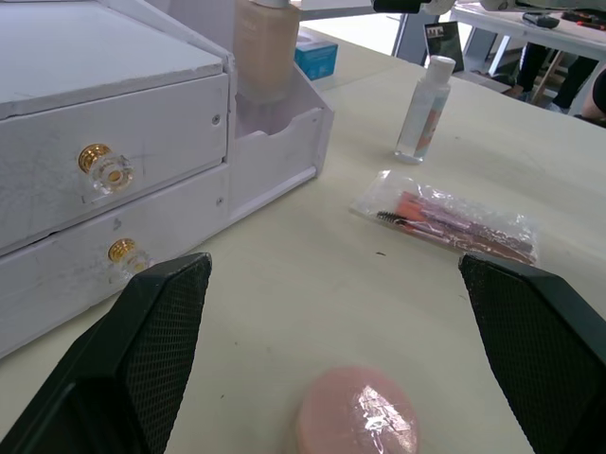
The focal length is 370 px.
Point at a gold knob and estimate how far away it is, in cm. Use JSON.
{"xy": [93, 151], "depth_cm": 15.3}
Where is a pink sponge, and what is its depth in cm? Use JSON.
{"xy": [356, 411], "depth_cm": 16.9}
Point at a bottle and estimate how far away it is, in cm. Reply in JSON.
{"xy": [432, 90], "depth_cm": 34.8}
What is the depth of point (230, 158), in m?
0.23
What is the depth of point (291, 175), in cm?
31.1
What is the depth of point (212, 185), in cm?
22.6
